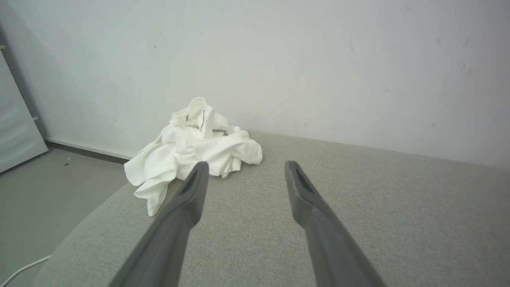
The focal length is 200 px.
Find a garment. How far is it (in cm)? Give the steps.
Location: (199, 138)
Edges: (127, 179), (236, 126)
Span in pixels = √((236 − 127)² + (179 − 126)²) = 121 px
True span ≈ 23.8 cm
Depth = focal length × true span ÷ span in pixels = 200 × 23.8 ÷ 121 = 39.3 cm
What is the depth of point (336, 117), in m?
0.613
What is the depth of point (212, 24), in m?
0.591
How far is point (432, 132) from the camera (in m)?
0.547
